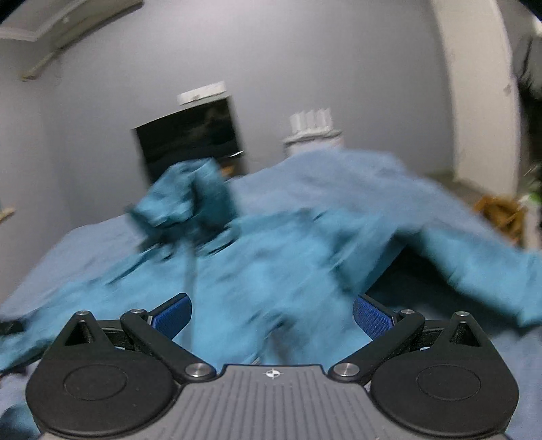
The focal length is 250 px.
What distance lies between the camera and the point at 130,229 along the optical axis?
2.844ft

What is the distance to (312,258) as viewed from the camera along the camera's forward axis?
48.8cm

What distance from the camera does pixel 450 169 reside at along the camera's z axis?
2052mm

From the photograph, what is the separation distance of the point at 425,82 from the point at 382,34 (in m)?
0.603

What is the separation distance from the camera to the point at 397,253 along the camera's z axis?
303 millimetres

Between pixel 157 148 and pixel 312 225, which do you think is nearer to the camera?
pixel 312 225

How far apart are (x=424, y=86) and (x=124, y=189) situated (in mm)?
2935

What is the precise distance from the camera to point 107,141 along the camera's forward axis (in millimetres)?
1762

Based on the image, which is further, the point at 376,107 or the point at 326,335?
the point at 376,107

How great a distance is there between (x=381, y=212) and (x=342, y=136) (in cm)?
162.3

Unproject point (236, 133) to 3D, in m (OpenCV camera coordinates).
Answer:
(-0.262, -0.746, 1.787)

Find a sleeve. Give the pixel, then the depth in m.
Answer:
[474,267], 0.305 m

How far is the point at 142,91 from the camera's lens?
1.652 m

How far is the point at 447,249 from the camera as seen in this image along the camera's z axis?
26.4 centimetres

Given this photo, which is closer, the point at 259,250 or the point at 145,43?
the point at 259,250

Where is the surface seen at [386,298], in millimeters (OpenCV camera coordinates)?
(174, 101, 344)

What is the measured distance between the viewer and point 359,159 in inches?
32.55

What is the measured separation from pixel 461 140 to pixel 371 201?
7.269ft
